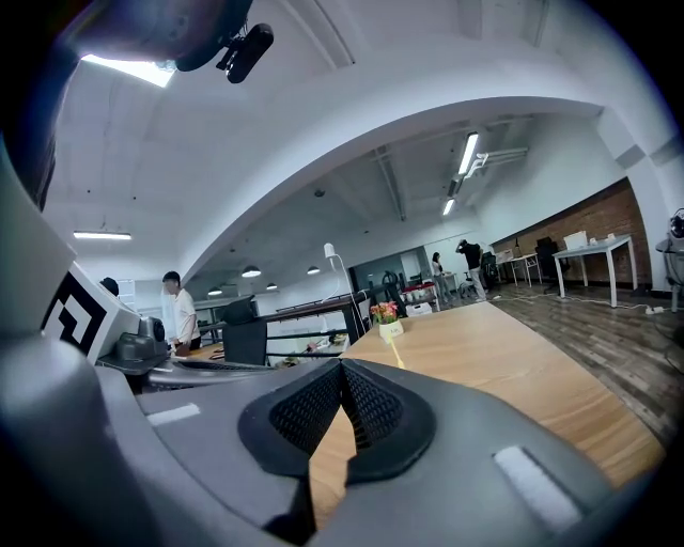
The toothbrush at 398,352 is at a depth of 62 cm.
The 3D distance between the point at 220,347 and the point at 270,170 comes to 192 cm.
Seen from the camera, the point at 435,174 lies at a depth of 346 cm.
